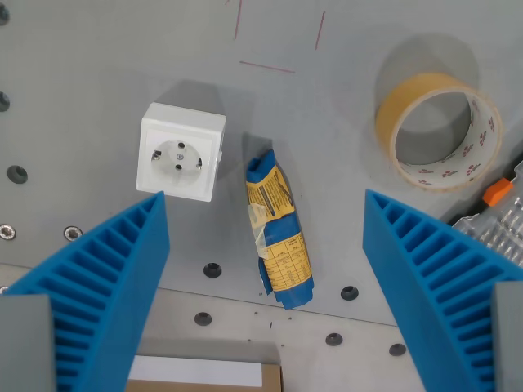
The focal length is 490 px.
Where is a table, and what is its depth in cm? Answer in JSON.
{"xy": [82, 73], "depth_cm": 40.1}
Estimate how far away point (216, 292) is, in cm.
50.0
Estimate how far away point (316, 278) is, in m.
0.493
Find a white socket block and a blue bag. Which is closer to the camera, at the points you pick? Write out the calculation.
White socket block: pixel (181, 150), depth ≈ 39.8 cm
Blue bag: pixel (279, 241), depth ≈ 44.3 cm
Depths: 39.8 < 44.3
Closer to the camera: white socket block
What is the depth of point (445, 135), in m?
0.431
